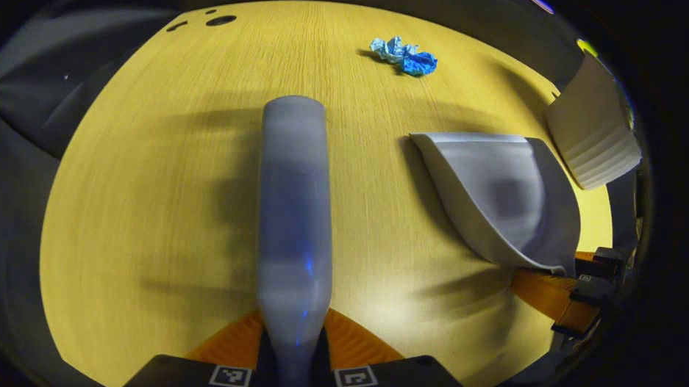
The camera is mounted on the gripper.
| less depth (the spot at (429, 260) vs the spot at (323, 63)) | spot at (429, 260) |
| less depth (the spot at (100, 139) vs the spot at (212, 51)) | spot at (100, 139) |
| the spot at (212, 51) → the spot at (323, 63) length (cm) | 14.2 |
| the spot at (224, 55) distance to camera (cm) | 20.7 |
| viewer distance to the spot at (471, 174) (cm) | 20.5 |
